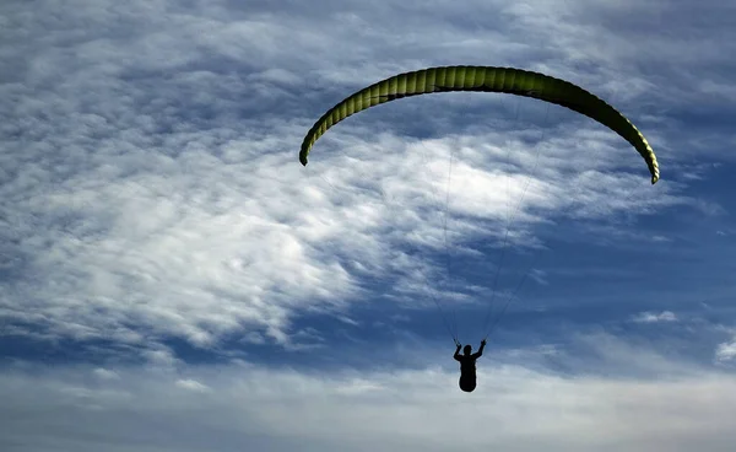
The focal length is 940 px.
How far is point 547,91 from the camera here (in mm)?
33688

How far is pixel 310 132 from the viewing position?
113 feet

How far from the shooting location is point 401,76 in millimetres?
33031

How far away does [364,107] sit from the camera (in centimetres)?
3431

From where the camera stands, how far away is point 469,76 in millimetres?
32781

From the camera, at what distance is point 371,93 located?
33.6 meters

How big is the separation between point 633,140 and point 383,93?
912 cm

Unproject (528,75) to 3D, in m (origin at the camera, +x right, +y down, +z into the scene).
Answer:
(5.65, -5.30, 33.06)

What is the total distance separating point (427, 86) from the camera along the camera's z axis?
1300 inches

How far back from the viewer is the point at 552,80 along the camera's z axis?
33281 mm

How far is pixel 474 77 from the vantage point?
108 ft

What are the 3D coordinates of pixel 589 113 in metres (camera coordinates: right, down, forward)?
(8.16, -4.13, 34.50)

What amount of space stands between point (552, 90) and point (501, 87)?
2012mm

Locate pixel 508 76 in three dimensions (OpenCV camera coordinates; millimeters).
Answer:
(4925, -5226, 32844)
